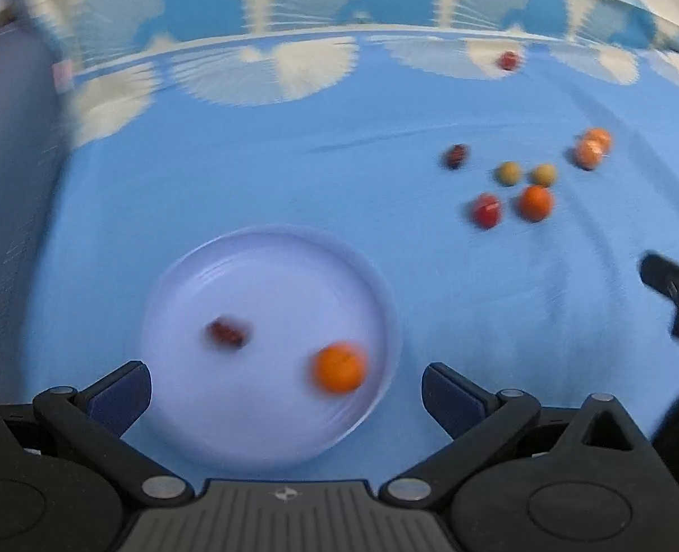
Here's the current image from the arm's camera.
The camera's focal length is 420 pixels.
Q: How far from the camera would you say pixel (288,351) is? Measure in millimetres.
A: Its depth is about 315 millimetres.
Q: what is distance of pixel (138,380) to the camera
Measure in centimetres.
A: It's about 12 centimetres away.
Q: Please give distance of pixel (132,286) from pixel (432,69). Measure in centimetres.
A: Somewhere around 49 centimetres.
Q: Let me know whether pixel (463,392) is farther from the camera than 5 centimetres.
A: Yes.
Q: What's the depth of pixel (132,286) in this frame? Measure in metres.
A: I'd estimate 0.35 metres.
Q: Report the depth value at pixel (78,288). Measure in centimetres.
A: Approximately 34 centimetres.
